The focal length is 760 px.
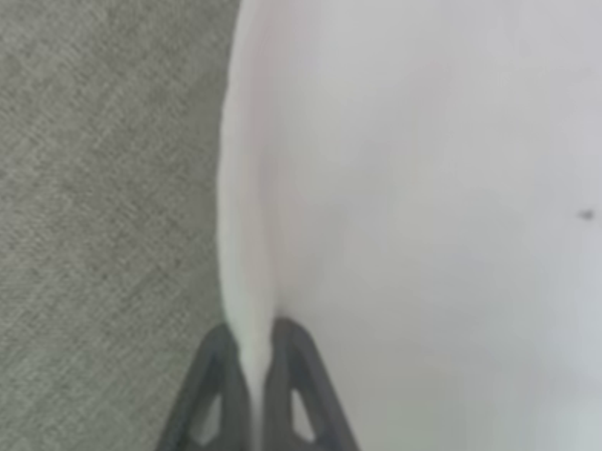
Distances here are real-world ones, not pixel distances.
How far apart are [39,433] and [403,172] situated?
8.7cm

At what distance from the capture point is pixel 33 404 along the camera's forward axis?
0.476 ft

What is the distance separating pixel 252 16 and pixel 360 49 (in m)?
0.020

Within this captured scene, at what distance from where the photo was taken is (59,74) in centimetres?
15.1

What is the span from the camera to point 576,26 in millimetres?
143

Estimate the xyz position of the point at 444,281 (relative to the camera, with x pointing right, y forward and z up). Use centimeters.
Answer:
(2.7, 14.0, -1.0)

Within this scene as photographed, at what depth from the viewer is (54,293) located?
0.147m

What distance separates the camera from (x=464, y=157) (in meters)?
0.142

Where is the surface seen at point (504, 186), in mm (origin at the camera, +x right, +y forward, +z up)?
(38, 141, 7)

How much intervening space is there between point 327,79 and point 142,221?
0.147ft

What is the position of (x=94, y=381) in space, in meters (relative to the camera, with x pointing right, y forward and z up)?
(-0.041, 0.145, -0.030)

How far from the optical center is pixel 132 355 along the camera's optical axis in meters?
0.145

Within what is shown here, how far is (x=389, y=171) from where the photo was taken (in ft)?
0.462

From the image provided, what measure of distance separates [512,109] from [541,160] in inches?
0.43

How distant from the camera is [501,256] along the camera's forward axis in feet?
0.461

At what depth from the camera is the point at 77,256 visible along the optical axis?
14.7 centimetres
